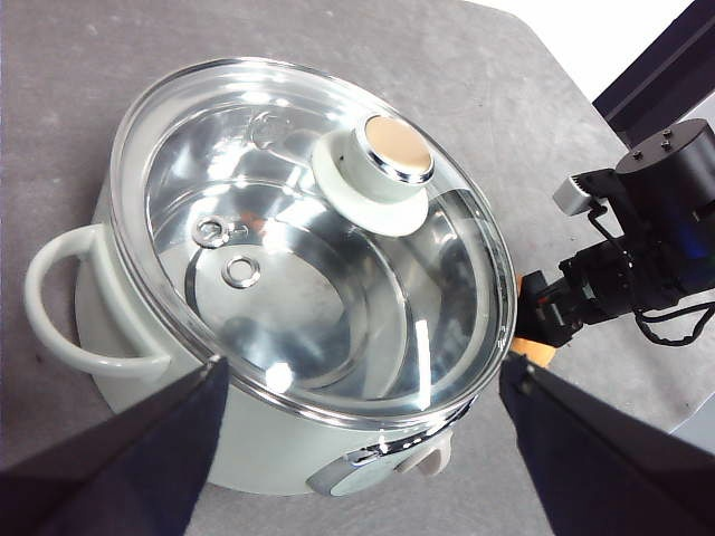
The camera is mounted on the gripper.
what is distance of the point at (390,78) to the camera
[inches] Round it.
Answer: I'd estimate 27 in.
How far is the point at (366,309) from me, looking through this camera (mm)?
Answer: Somewhere near 401 mm.
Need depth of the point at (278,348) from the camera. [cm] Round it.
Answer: Depth: 37 cm.
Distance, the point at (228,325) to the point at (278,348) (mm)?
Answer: Roughly 40 mm in a straight line.
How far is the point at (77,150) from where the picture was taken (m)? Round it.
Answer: The depth is 0.39 m.
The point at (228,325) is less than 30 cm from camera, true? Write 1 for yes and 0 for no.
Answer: 0
